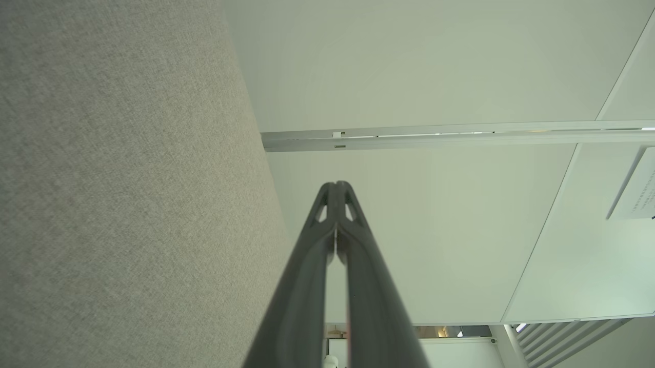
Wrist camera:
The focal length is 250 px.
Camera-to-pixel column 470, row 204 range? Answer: About 84.3 centimetres
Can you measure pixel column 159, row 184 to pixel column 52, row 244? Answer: About 7.2 centimetres
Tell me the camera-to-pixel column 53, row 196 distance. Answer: About 11.4 centimetres
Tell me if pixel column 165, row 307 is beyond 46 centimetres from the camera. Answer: No
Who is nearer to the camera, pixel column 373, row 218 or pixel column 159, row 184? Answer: Pixel column 159, row 184
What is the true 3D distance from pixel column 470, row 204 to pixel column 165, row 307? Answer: About 89.1 centimetres
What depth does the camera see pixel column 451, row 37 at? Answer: About 56.7 centimetres
